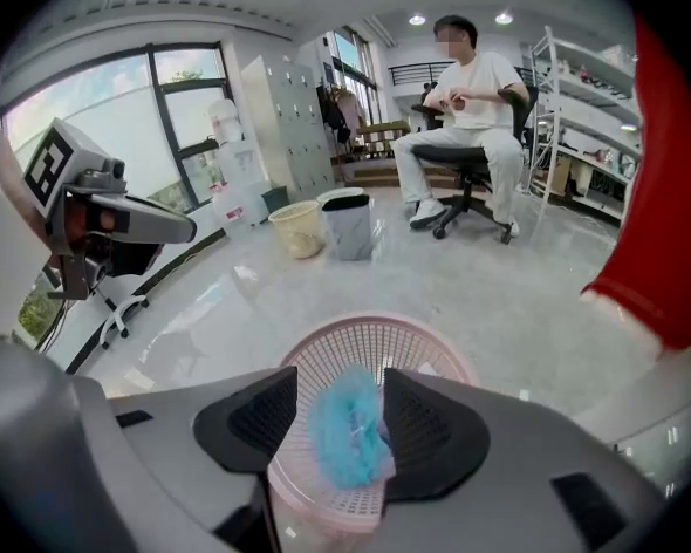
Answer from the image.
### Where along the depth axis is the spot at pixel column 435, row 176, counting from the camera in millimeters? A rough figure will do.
roughly 1884 mm

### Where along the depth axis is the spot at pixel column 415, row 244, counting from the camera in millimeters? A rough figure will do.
roughly 902 mm

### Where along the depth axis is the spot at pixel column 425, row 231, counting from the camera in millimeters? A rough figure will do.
roughly 1001 mm

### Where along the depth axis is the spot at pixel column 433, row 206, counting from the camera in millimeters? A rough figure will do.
roughly 965 mm

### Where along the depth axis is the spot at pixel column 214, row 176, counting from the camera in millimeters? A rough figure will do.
roughly 1741 mm

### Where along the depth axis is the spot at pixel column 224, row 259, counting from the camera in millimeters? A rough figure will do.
roughly 1216 mm

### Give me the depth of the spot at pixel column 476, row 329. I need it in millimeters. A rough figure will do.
roughly 466 mm

